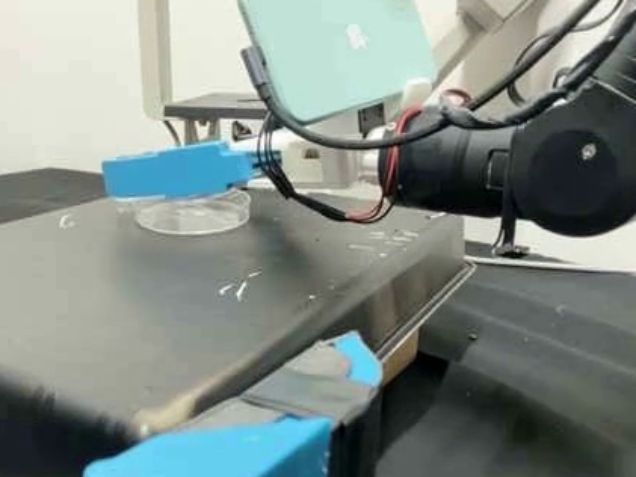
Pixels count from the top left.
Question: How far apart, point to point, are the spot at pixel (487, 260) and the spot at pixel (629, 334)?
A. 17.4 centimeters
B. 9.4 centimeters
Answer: A.

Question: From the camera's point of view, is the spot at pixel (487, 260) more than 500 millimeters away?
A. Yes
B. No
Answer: A.

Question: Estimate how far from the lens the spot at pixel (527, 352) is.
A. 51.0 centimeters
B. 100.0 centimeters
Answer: A.

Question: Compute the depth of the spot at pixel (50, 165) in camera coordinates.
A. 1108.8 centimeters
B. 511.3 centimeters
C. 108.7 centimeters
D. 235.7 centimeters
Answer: C.

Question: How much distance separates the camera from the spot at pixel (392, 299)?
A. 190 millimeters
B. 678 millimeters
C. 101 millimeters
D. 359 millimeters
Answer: D.

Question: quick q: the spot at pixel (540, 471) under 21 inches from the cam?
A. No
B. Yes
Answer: B.

